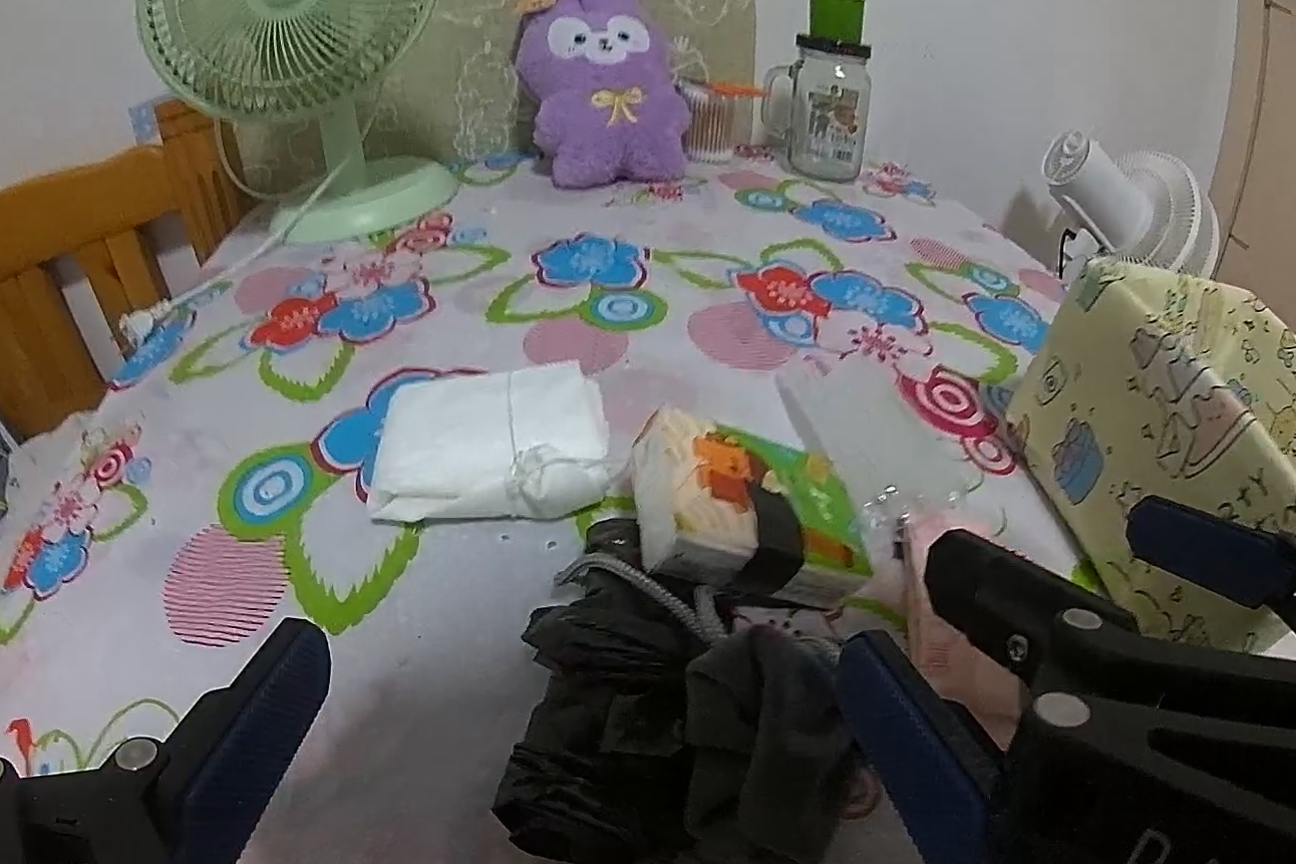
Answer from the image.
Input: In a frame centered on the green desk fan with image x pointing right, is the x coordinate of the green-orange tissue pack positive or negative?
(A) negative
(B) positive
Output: (B)
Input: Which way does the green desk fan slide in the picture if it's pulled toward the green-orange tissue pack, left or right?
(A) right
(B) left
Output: (A)
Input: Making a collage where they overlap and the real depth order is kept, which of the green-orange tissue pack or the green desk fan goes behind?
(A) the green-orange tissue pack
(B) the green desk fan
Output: (B)
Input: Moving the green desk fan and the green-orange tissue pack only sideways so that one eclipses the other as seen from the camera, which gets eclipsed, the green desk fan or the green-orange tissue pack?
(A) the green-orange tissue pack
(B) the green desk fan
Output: (B)
